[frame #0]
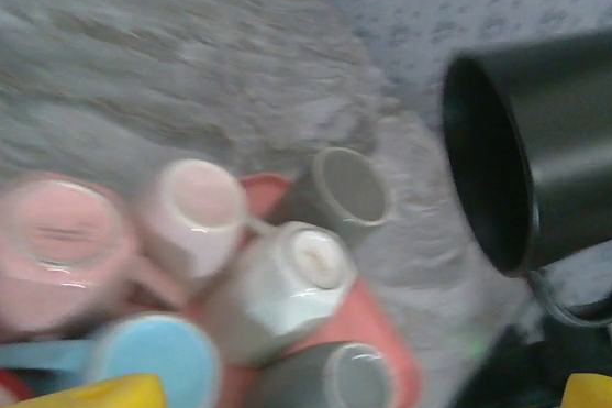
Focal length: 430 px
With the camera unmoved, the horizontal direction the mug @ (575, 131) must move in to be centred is left.
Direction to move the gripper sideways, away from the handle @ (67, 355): right.
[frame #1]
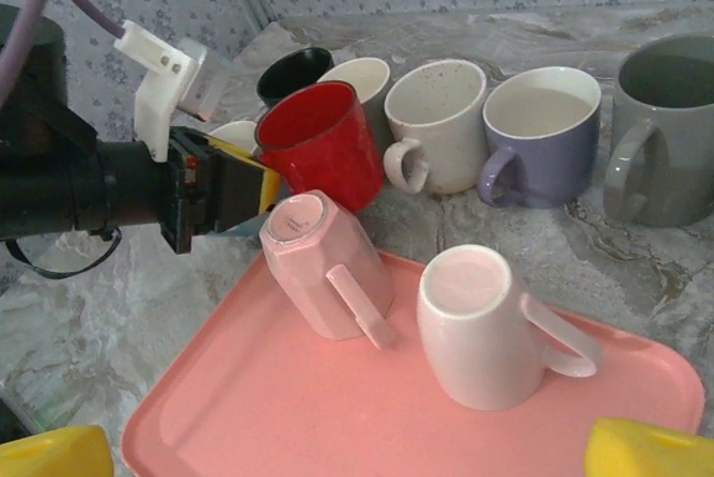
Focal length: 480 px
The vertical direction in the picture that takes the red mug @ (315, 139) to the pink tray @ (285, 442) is down.
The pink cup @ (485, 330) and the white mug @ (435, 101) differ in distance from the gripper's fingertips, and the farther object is the white mug.
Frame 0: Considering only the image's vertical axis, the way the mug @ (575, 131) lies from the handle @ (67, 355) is up.
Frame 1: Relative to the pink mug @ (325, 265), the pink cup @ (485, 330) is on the right in the image.
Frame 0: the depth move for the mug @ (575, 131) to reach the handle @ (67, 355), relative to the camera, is farther
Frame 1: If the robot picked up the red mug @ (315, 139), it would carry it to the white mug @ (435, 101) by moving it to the right in the frame.
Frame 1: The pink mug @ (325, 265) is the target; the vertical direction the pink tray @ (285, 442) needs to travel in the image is up.
